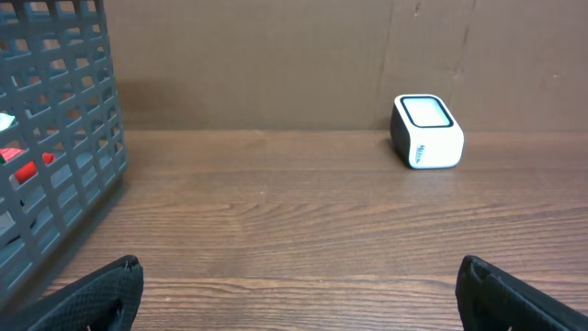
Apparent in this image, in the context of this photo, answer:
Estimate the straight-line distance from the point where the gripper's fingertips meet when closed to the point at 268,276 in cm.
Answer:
21.6

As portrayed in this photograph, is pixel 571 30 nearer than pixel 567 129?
Yes

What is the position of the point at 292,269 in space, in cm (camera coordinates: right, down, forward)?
(-0.2, 10.5, 30.3)

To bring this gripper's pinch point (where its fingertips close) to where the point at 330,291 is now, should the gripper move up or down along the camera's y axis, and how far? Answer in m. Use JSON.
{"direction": "down", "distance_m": 0.085}

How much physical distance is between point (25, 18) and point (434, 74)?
0.58 metres

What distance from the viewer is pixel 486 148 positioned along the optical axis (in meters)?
0.54

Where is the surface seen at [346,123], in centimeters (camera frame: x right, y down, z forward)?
(10.6, -8.7, 60.9)

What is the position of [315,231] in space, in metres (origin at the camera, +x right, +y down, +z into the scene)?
(0.024, 0.077, 0.354)

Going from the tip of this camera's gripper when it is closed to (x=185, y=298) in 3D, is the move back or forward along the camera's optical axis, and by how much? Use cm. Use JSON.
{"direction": "forward", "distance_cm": 17.9}

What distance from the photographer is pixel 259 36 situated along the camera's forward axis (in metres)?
0.53

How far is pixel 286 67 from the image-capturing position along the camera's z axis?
554 mm

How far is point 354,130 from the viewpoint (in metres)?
0.61

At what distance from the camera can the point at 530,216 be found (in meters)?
0.38

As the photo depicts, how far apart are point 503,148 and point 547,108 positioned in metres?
0.16

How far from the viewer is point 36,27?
9.25 inches

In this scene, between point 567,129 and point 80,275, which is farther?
point 567,129

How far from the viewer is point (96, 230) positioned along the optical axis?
352 mm

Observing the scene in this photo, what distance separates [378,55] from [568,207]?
364 millimetres

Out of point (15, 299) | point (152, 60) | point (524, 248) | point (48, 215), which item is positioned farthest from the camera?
point (152, 60)

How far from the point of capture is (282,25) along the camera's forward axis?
0.52 m

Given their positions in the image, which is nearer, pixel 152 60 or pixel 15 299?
pixel 15 299

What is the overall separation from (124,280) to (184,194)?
34.6 centimetres

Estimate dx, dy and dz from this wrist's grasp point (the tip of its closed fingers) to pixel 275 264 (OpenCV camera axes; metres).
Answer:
(-0.019, 0.068, 0.214)

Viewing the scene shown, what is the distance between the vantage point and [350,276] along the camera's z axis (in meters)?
0.30

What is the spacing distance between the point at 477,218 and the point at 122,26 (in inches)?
24.94

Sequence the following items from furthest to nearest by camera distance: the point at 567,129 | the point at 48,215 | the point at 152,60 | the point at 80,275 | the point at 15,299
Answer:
1. the point at 567,129
2. the point at 152,60
3. the point at 80,275
4. the point at 48,215
5. the point at 15,299

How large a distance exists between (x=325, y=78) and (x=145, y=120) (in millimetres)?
373
